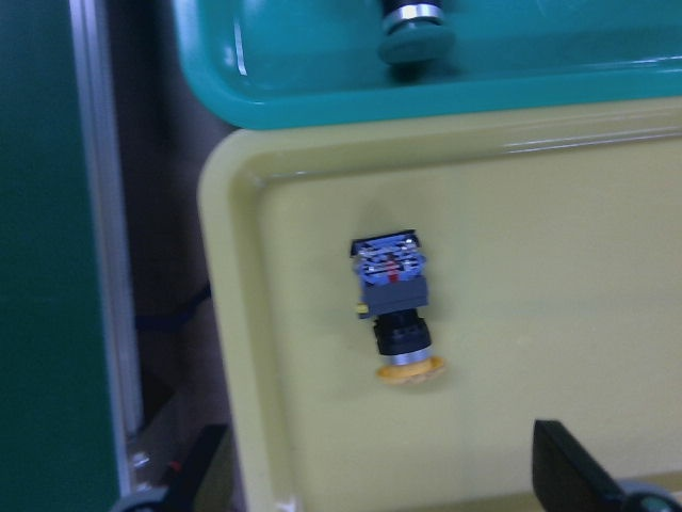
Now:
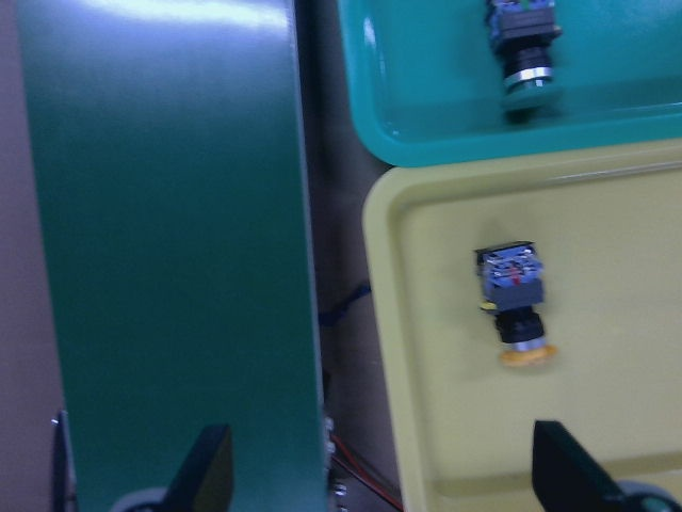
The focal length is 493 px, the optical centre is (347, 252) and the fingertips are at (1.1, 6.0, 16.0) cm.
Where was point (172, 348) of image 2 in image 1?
out of view
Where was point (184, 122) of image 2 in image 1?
out of view
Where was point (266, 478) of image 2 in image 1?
out of view
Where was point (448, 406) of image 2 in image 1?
[319, 431]
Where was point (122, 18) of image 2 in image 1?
out of view
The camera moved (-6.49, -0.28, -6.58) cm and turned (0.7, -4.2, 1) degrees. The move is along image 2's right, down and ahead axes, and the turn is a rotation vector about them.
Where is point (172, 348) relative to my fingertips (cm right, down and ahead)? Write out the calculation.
Match in image 1: out of view, so can't triangulate
Estimated depth ~ 27.8 cm
Right of the camera = (x - centre x) * depth / focal length = (172 - 347) * 27.8 / 493 = -9.9 cm
Down from the camera = (y - centre y) * depth / focal length = (348 - 252) * 27.8 / 493 = 5.4 cm
From the fingertips = (right, down, depth) - fingertips = (-9.9, 5.4, 27.8) - (1.1, 6.0, 16.0) = (-11.0, -0.6, 11.8) cm
Is that point where the fingertips would close? no
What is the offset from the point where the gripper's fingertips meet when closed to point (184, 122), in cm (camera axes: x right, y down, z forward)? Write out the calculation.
Match in image 1: out of view, so can't triangulate
Estimated depth ~ 26.5 cm
Right of the camera = (x - centre x) * depth / focal length = (184 - 347) * 26.5 / 493 = -8.8 cm
Down from the camera = (y - centre y) * depth / focal length = (122 - 252) * 26.5 / 493 = -7.0 cm
From the fingertips = (right, down, depth) - fingertips = (-8.8, -7.0, 26.5) - (1.1, 6.0, 16.0) = (-9.9, -13.0, 10.5) cm
Is that point where the fingertips would close? no
